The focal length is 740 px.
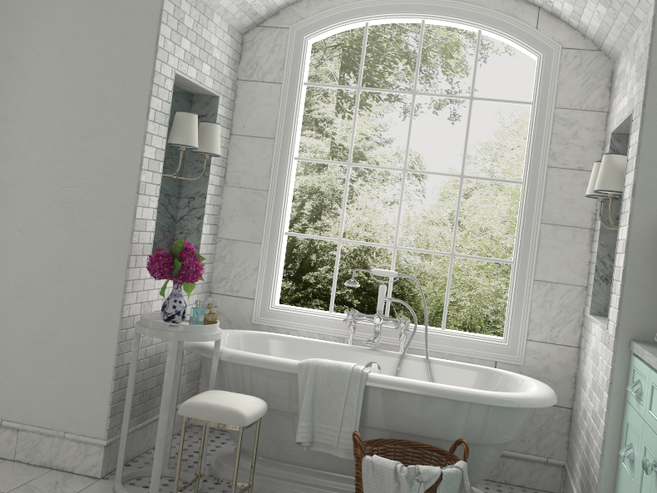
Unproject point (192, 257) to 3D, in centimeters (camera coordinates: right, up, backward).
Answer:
(-71, -6, -390)

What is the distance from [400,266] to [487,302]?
1251mm

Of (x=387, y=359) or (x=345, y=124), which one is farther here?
(x=345, y=124)

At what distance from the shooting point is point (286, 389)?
13.0 ft

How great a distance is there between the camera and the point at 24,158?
13.5 ft

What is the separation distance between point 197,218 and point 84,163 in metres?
1.00

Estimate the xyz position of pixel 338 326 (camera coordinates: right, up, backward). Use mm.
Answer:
(65, -534, -4967)

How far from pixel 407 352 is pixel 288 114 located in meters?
1.80

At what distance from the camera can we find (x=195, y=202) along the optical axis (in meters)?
4.90

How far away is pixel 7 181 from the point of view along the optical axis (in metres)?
4.15

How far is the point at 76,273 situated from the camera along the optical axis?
160 inches

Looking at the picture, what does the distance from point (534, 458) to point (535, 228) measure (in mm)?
1454

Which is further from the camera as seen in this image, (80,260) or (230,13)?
(230,13)

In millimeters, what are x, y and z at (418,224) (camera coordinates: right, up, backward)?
(1222, 305, -9936)

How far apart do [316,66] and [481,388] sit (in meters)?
6.81

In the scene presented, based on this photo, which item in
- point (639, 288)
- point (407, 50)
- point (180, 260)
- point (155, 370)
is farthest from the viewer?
point (407, 50)

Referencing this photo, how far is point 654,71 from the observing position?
11.1ft

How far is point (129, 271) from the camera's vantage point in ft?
13.1

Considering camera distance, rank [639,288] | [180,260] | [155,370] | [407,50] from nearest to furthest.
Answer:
1. [639,288]
2. [180,260]
3. [155,370]
4. [407,50]

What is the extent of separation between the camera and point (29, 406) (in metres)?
4.12

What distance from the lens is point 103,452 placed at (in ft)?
13.2

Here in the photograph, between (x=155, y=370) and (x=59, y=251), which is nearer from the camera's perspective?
(x=59, y=251)

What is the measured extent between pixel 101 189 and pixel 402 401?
1963mm
